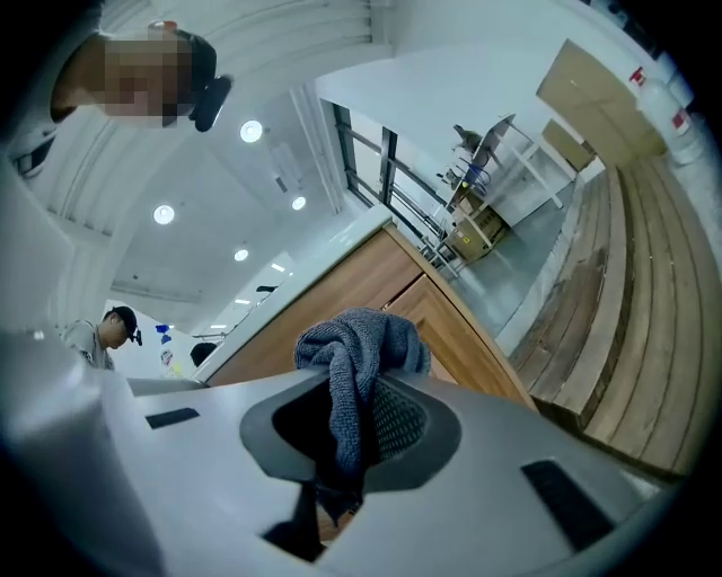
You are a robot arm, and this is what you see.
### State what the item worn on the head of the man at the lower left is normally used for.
Shading the face from light.

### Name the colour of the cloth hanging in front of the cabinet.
The cloth is dark greyish blue.

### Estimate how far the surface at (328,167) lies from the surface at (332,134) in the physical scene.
116 cm

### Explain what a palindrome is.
A palindrome is a word or phrase that reads the same forwards and backwards.

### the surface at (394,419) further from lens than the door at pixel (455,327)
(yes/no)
no

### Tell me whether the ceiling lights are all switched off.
No, they're on.

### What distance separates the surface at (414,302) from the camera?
18 cm

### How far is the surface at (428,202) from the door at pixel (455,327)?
389 cm

